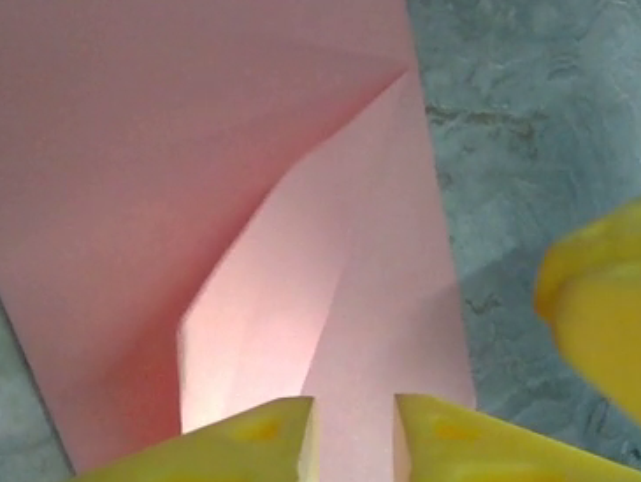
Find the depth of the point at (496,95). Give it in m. 0.177
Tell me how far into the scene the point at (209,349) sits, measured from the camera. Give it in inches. 5.2
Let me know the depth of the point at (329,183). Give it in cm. 14.4
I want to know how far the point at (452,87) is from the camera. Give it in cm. 16.5
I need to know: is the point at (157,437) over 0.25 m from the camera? No.
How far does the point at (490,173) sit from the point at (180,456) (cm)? 12.7
